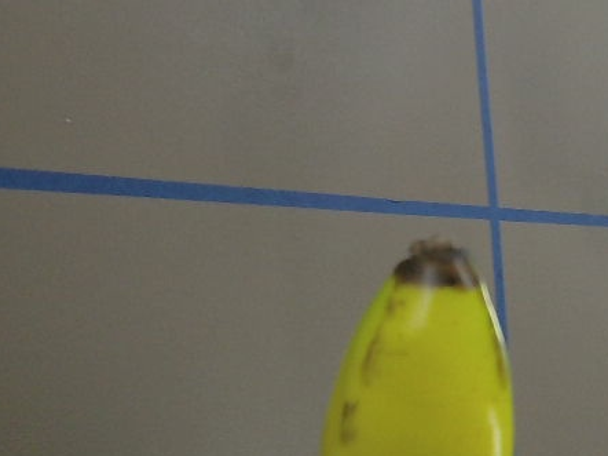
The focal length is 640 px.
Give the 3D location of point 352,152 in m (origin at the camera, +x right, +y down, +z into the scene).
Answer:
(0.032, -0.050, 0.422)

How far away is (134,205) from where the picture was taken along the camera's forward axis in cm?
34.6

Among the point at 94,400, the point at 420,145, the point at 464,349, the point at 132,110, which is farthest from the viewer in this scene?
the point at 420,145

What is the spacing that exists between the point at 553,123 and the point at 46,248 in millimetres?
410

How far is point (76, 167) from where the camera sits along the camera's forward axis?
0.33 metres

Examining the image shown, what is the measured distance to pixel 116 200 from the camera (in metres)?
0.34

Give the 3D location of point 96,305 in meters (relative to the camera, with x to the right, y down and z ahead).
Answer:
(-0.105, 0.039, 0.332)

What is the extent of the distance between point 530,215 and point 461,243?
0.08m

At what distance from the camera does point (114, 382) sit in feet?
1.09

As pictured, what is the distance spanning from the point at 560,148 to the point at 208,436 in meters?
0.37

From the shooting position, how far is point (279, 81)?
399 millimetres

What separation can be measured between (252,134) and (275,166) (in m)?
0.02

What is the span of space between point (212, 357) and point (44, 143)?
14.2 centimetres

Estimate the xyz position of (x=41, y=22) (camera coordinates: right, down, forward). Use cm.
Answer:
(-13.4, -10.5, 33.2)

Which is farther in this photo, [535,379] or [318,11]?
[535,379]

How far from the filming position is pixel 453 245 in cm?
45.6

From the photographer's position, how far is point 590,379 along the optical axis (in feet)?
1.70

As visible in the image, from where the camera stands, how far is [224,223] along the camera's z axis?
37.2cm

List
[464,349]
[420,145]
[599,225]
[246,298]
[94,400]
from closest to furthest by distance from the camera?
[464,349]
[94,400]
[246,298]
[420,145]
[599,225]

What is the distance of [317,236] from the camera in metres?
0.40

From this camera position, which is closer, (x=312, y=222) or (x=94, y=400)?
(x=94, y=400)

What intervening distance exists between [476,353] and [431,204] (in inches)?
13.26

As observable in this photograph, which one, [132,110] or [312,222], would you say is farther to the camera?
[312,222]
